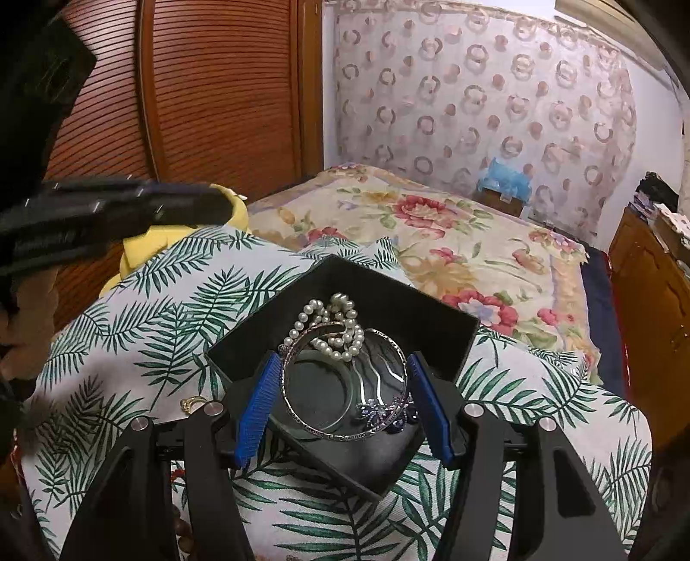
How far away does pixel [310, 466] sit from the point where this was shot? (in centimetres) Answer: 14.4 centimetres
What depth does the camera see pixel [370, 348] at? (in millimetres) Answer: 206 millimetres
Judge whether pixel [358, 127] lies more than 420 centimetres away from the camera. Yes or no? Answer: No
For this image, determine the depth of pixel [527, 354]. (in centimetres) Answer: 19.4 centimetres
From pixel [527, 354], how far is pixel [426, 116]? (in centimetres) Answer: 191.9 centimetres
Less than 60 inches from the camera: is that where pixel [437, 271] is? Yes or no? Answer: Yes
